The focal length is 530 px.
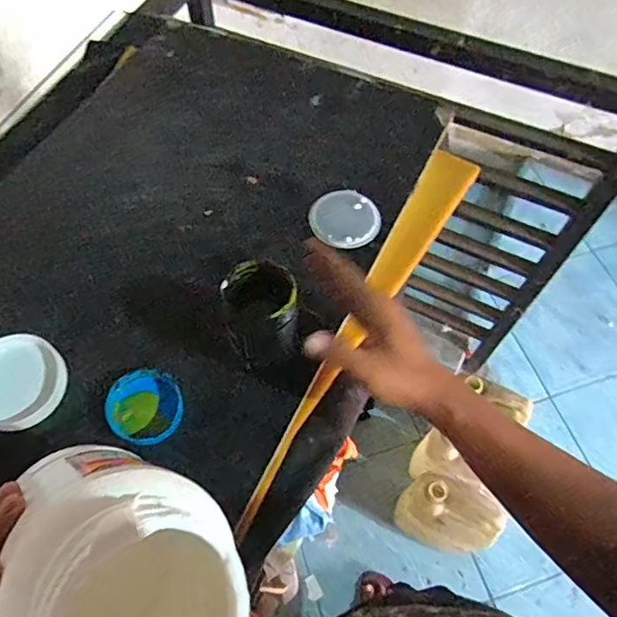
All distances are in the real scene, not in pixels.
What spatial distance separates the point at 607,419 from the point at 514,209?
861 millimetres

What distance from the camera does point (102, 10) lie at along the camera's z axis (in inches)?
73.93

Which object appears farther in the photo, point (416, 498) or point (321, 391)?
point (416, 498)

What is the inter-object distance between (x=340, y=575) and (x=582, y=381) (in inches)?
34.19

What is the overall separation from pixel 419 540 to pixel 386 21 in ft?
3.798

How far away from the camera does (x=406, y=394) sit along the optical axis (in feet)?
1.299

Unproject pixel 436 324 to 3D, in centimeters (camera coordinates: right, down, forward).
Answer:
(34.2, 4.2, 145.5)

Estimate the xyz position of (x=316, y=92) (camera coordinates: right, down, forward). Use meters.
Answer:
(0.009, -0.265, 0.649)

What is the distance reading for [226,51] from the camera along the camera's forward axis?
691 millimetres

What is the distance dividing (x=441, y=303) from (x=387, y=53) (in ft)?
2.272

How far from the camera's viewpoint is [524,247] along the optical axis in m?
1.090

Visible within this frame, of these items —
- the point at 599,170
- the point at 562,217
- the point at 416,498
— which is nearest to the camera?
the point at 599,170

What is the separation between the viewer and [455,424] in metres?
0.411

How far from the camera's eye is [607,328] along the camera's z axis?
1652mm

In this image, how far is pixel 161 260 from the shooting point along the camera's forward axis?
0.535 metres

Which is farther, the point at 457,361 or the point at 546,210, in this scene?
the point at 457,361

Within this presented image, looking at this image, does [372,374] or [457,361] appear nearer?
[372,374]

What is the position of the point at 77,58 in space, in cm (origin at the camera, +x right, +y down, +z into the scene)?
(-31.3, -33.8, 70.0)

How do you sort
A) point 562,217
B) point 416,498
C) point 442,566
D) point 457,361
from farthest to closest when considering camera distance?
point 457,361 → point 442,566 → point 416,498 → point 562,217

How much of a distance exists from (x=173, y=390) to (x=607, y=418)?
1.486m

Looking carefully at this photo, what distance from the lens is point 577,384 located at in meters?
1.578

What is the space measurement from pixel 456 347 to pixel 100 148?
1.164 meters

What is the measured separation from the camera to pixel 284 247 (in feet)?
1.762
